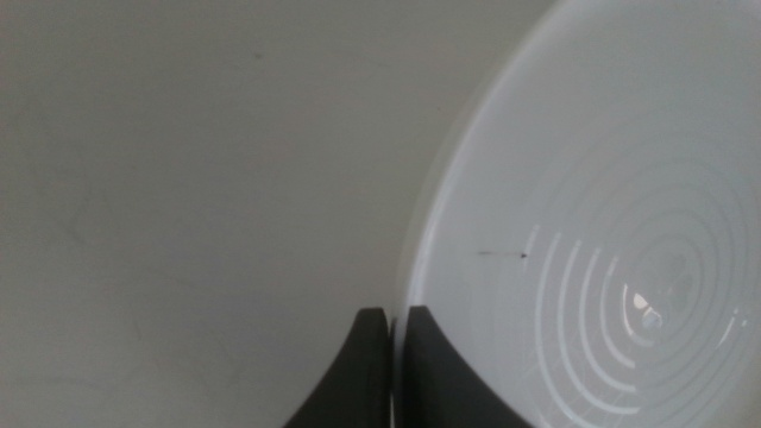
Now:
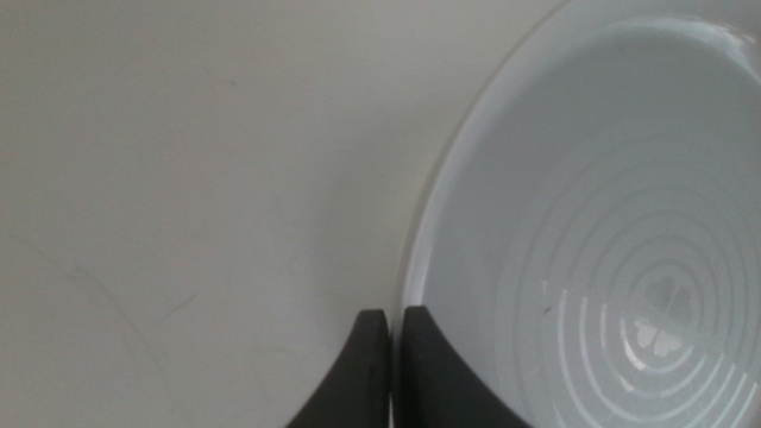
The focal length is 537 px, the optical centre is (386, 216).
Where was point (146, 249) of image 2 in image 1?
out of view
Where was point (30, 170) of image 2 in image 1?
out of view
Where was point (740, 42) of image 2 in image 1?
out of view
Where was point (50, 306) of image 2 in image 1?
out of view
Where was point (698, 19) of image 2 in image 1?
out of view
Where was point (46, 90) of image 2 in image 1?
out of view
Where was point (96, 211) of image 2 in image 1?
out of view
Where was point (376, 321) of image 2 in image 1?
on the gripper
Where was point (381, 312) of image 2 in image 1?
on the gripper
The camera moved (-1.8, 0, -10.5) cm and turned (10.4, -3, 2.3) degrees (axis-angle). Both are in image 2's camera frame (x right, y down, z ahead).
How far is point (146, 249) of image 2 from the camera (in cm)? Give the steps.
In image 1: out of view, so can't triangulate
Estimated depth ≈ 21.8 cm
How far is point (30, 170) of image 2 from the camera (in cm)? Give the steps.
In image 1: out of view, so can't triangulate
Estimated depth ≈ 21.0 cm
